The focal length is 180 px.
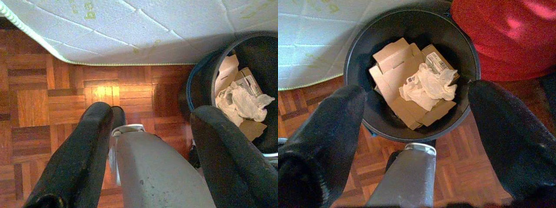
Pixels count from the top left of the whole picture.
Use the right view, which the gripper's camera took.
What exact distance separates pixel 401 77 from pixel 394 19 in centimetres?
14.3

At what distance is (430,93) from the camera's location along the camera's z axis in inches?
17.82

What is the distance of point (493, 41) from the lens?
323 millimetres

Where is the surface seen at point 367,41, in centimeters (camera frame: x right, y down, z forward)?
(-11.6, -14.0, 40.8)

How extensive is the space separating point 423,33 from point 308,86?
500mm

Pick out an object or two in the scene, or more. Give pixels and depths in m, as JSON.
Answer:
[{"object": "crumpled white paper", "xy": [428, 86], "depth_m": 0.454}, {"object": "black bin", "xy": [355, 52], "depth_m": 0.400}]

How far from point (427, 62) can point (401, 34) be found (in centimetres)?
9.7

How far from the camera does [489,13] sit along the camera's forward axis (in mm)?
261

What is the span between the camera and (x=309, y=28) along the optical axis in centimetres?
34.1

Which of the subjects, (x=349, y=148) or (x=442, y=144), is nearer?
(x=349, y=148)

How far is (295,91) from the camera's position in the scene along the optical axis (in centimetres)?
67.6

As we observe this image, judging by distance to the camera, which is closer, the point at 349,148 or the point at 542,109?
the point at 349,148

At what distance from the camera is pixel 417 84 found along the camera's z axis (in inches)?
18.07

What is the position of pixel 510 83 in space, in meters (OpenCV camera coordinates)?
(0.313, -0.061, 0.589)

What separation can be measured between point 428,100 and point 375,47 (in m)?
0.186

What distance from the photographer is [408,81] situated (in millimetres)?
459

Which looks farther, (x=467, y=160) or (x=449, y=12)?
(x=467, y=160)

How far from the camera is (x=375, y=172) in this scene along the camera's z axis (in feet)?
2.160
